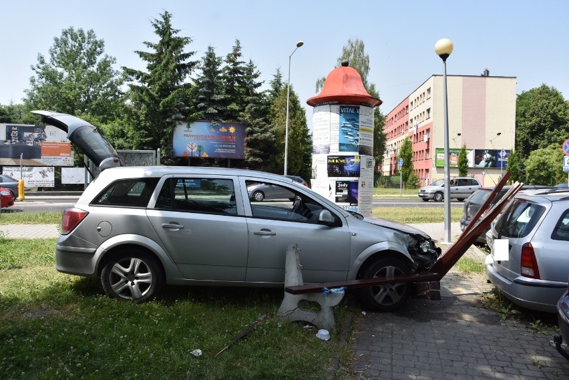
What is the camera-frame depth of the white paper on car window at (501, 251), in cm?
515.6
